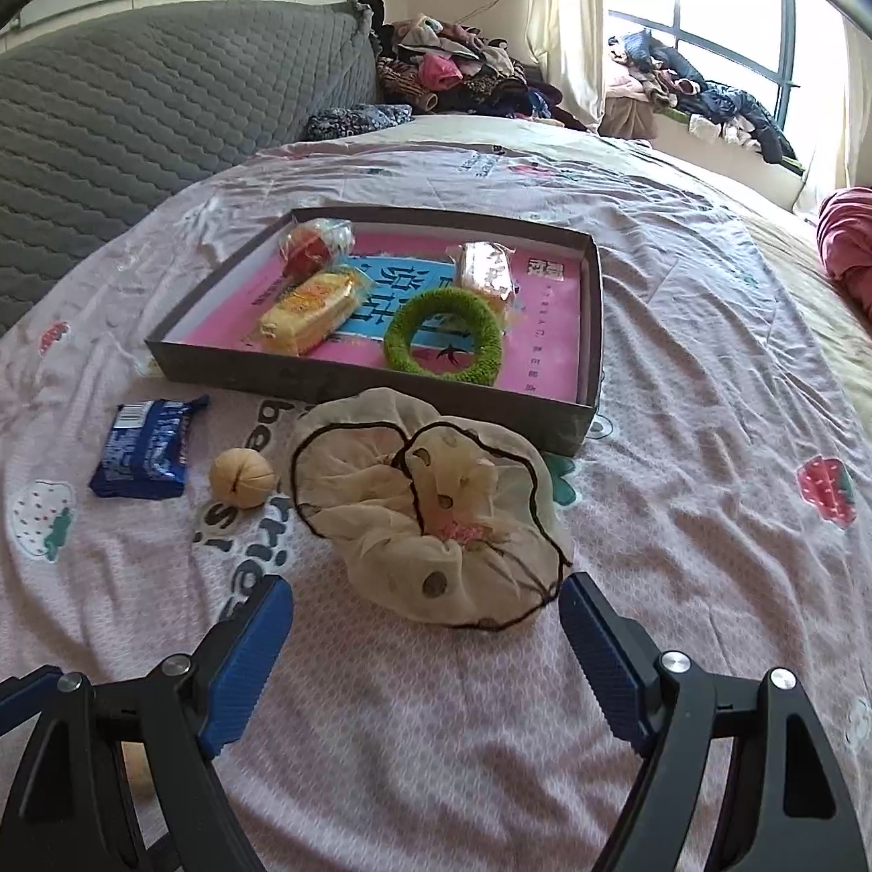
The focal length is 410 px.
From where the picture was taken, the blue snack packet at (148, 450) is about 20 cm away.
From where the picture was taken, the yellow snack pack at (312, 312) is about 24 cm away.
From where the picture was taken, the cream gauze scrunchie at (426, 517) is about 15 cm away.
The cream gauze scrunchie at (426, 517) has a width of 7 cm.
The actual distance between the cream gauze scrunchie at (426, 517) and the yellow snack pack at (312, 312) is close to 17 cm.
